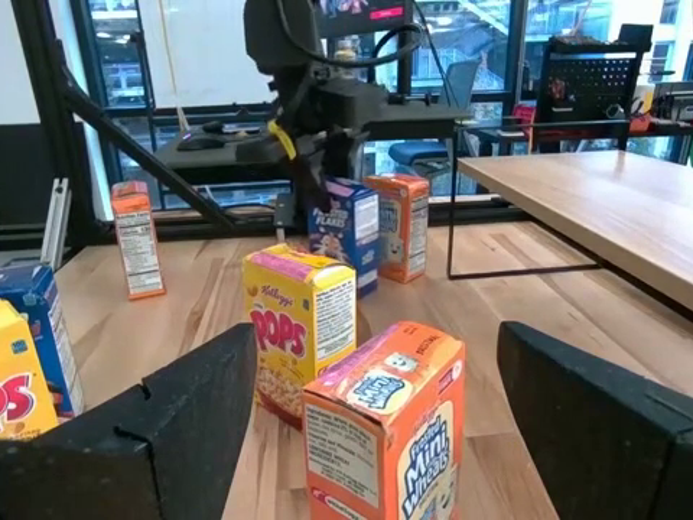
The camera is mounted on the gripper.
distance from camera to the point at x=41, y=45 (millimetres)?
618
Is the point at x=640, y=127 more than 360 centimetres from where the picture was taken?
no
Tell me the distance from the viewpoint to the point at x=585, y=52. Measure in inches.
84.9
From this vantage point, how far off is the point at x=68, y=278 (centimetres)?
61.2
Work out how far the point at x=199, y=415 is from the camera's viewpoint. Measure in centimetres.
7.4
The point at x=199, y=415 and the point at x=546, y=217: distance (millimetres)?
319
